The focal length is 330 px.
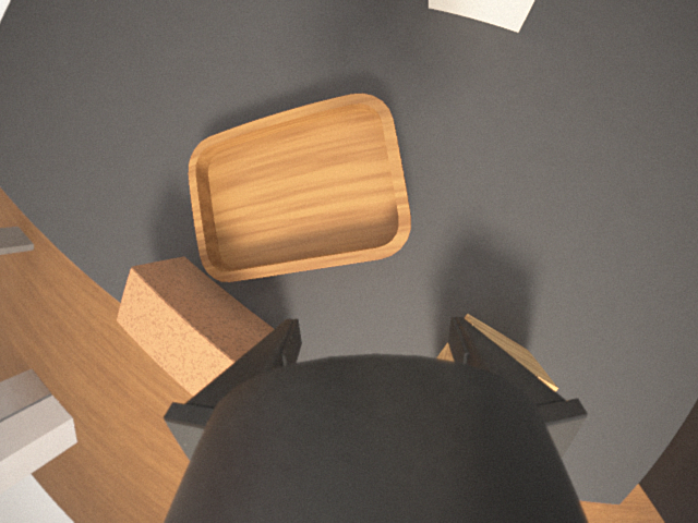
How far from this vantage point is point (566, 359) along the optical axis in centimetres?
18.7

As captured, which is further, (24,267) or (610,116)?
(24,267)

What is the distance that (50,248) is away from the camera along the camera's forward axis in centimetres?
122.8

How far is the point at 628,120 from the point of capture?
15.6 centimetres

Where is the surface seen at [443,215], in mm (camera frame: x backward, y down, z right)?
(-195, -29, 58)

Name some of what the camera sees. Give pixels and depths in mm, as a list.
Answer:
- tray (300, 191): 208 mm
- box (187, 321): 175 mm

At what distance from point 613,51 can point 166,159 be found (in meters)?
0.363

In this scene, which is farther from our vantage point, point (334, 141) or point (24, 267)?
point (24, 267)

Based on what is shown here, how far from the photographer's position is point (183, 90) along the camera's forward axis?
0.221 m

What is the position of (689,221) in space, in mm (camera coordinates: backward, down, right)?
(-152, -31, 262)

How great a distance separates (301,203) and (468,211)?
10.6cm

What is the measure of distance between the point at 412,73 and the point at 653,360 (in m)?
0.286

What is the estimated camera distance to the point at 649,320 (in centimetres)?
16.9

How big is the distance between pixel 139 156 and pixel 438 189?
25.0 cm

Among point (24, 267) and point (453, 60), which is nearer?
point (453, 60)

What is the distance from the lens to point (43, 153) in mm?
276

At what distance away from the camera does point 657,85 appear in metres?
0.144

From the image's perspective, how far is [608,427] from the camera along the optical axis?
18.4 cm
